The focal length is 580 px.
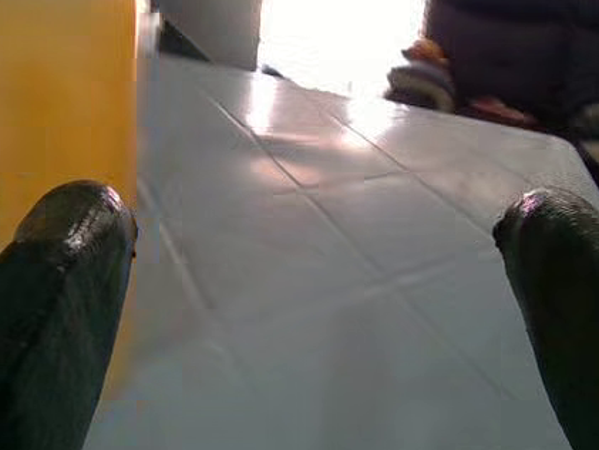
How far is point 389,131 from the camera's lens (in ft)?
1.958

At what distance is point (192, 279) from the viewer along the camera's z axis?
30.2 centimetres

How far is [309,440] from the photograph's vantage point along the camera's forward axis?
222mm

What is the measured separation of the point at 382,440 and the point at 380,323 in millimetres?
76

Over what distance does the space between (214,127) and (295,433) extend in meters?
0.351

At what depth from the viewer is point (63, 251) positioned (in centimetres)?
7.1

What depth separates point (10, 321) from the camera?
0.062m

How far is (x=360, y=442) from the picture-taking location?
0.226 m

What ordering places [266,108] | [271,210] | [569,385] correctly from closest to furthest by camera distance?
[569,385]
[271,210]
[266,108]

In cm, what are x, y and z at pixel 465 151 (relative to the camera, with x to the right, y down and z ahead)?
(16.7, -7.4, 58.5)

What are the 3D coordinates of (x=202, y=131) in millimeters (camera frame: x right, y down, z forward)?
(-86, -83, 507)

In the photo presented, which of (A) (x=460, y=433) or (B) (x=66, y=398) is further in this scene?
(A) (x=460, y=433)

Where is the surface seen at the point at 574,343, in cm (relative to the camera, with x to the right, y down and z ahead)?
(3.8, 1.6, 8.3)

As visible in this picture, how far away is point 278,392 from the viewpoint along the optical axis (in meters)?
0.241

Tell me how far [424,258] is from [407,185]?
0.120 m

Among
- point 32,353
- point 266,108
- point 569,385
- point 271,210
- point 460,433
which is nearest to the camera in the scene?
point 32,353

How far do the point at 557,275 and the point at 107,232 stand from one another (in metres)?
0.066

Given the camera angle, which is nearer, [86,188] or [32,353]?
[32,353]

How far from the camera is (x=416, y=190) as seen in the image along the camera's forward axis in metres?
0.471

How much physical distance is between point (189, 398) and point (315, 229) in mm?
167

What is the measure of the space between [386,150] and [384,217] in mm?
149

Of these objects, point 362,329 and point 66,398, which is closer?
point 66,398

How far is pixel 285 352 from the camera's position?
0.868 ft
